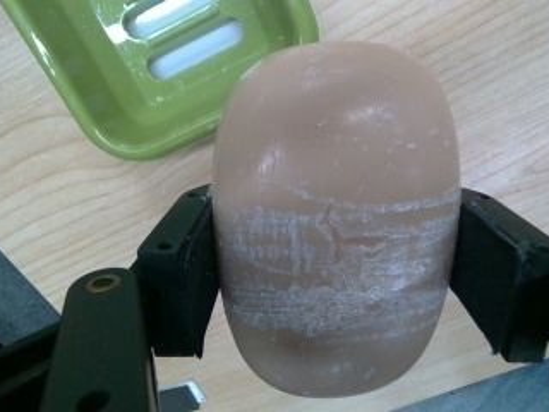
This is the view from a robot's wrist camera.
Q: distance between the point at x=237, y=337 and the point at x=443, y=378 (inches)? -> Best guess: 7.9 inches.
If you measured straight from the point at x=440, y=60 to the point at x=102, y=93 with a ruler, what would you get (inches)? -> My estimate is 5.5 inches.
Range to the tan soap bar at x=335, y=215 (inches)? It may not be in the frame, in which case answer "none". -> About 2.6 inches from the camera.
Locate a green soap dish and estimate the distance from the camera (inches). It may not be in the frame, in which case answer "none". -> x=155, y=78, 6.3 inches
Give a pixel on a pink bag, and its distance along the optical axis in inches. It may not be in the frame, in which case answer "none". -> none
